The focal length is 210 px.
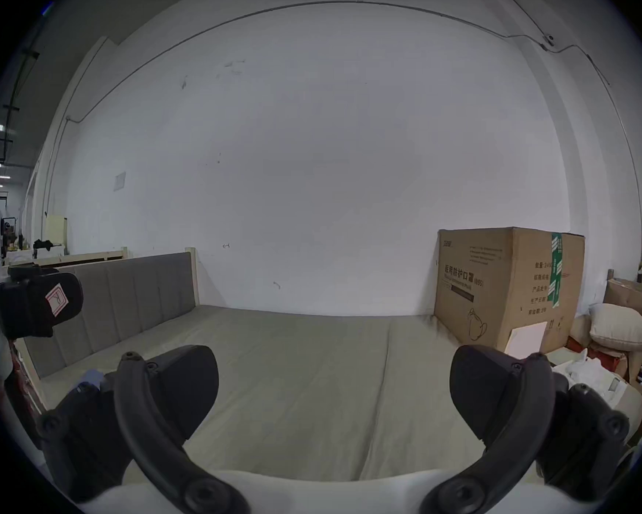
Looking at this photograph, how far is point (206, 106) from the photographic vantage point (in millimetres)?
1143

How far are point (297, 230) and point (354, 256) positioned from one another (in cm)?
34.6

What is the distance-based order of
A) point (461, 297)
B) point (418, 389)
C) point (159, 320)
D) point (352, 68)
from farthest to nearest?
1. point (352, 68)
2. point (159, 320)
3. point (461, 297)
4. point (418, 389)

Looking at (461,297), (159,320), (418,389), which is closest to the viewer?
(418,389)

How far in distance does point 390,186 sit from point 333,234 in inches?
16.35

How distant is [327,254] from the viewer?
1.14 meters

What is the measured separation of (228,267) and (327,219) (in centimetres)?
67.5

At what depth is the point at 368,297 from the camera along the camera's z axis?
1131mm

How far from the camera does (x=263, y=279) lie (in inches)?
47.12

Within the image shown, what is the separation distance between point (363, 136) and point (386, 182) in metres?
0.30

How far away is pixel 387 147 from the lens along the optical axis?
1.04 m

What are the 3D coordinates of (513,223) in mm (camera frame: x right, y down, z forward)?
(1227, -205, 936)

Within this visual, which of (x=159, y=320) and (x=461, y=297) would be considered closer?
(x=461, y=297)

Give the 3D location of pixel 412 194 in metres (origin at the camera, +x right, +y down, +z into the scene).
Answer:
(0.507, -0.344, 1.046)

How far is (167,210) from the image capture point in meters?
1.25

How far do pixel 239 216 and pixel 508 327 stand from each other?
1.40 meters

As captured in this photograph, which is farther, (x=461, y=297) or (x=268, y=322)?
(x=268, y=322)

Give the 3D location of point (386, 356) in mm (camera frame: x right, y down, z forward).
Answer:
(238, 372, 697)

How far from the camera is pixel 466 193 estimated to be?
3.244 ft

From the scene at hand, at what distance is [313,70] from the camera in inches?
40.58

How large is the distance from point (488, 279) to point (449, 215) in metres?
0.56

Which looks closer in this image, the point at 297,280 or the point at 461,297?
the point at 461,297

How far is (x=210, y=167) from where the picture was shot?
1.18 m
